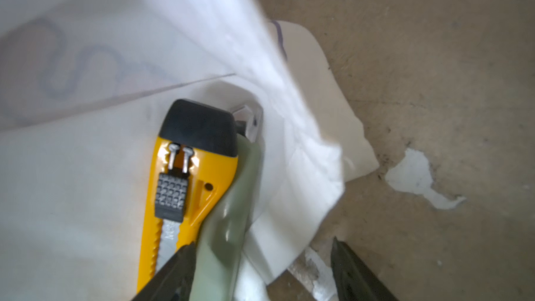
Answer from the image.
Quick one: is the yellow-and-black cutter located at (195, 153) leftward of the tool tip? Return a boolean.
true

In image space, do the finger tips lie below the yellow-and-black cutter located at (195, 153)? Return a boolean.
true

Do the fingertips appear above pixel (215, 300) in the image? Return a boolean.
true

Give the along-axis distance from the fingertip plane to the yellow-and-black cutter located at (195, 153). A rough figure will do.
approx. 2 centimetres

